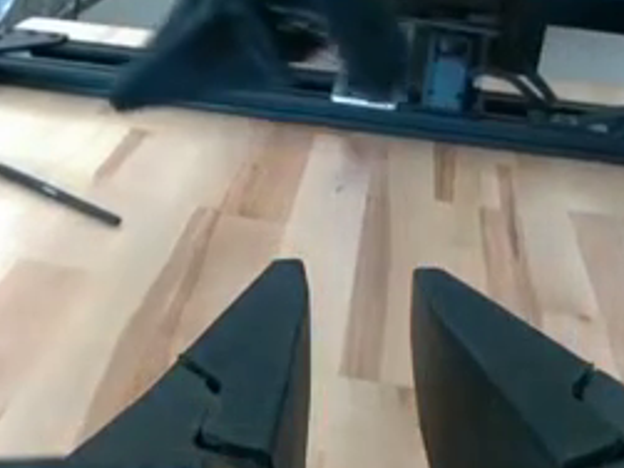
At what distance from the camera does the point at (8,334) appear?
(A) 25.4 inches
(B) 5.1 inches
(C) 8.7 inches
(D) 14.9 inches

D

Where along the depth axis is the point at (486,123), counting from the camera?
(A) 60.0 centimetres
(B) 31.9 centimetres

A

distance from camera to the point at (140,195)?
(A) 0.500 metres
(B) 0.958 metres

A

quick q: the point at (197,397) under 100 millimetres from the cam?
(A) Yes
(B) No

A

